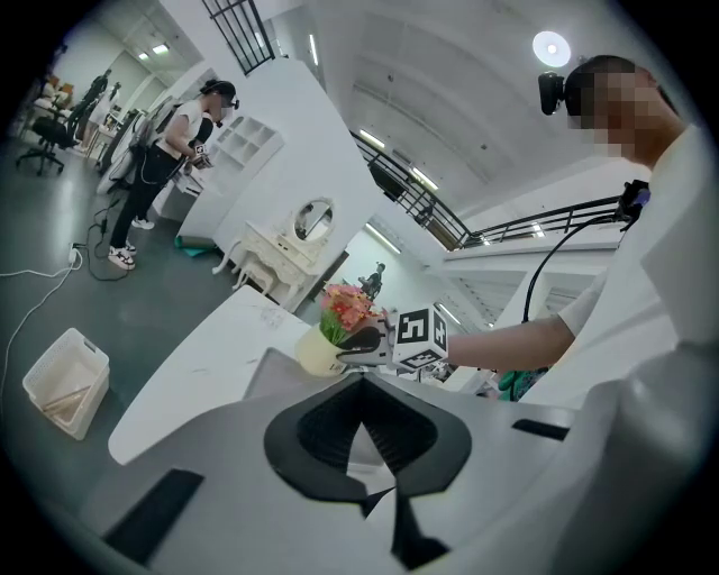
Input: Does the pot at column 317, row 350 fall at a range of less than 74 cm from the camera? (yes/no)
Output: Yes
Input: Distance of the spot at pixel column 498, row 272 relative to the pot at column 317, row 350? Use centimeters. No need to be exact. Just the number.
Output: 257
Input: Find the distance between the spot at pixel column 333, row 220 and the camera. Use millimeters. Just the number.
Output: 2066
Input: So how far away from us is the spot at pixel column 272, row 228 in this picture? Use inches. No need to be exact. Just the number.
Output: 81
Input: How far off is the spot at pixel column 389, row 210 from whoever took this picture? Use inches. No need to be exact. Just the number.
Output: 137
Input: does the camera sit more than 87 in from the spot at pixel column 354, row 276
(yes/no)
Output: Yes
